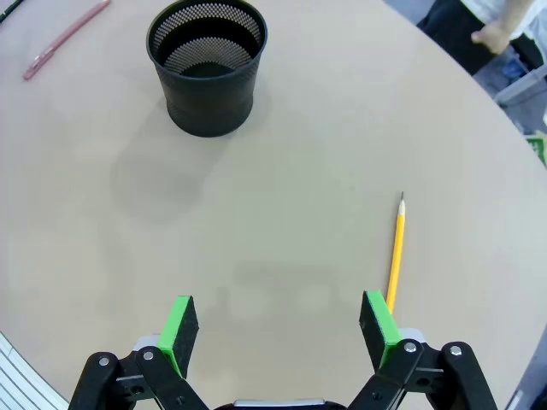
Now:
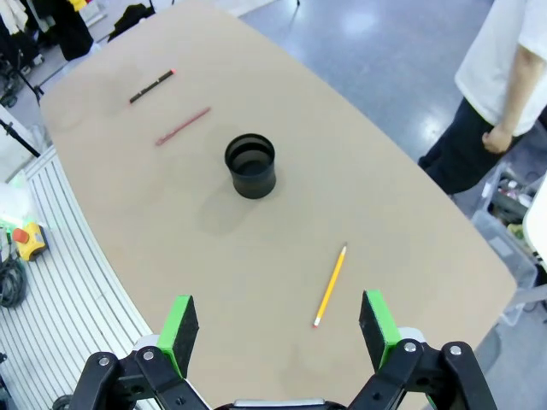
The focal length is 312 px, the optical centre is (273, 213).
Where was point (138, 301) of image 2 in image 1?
[53, 376]
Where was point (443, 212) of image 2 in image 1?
[500, 129]
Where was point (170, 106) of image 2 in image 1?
[47, 15]
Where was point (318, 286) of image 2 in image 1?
[370, 280]
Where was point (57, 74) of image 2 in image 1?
out of view
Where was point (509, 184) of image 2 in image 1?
hidden
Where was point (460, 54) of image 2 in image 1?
out of view
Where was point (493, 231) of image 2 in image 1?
hidden
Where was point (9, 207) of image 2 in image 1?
out of view
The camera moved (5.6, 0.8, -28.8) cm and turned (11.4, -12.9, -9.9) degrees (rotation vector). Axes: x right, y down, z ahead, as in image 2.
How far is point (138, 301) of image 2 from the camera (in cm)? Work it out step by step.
Same point in image 1: (53, 376)
Lens distortion: too large to triangulate
Depth ≈ 52.1 cm
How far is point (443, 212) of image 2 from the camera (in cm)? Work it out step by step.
Same point in image 1: (500, 129)
Lens distortion: too large to triangulate
Depth ≈ 55.7 cm
